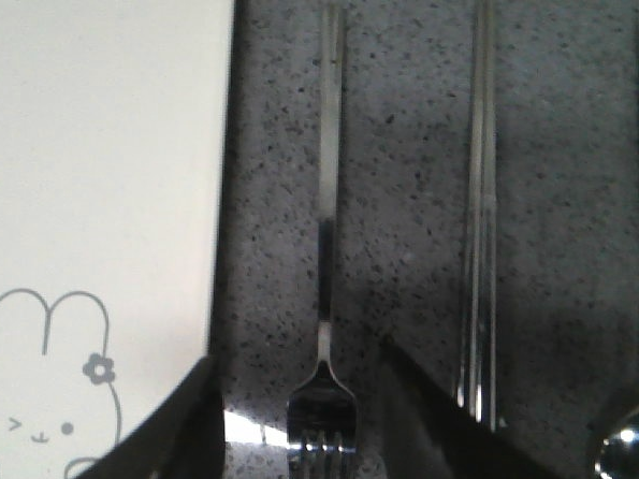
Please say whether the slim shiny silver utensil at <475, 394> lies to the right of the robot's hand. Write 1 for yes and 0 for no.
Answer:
1
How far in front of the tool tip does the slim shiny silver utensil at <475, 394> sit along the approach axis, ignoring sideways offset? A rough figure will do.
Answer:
around 6 cm
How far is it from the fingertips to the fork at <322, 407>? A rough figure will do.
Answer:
around 7 cm
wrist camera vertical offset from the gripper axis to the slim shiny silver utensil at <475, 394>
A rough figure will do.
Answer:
down 5 cm
